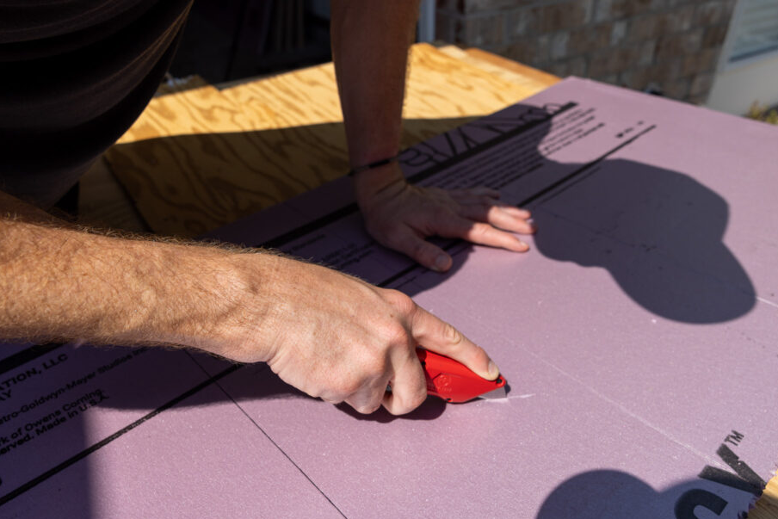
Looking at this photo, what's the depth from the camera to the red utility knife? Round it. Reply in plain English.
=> It's roughly 45 cm from the lens.
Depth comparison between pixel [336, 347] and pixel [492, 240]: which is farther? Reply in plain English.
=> Pixel [492, 240], it's more distant.
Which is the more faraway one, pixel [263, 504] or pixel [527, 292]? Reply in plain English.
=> Pixel [527, 292], I'd say.
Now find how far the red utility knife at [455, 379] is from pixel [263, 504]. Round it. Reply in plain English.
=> It's about 15 cm.
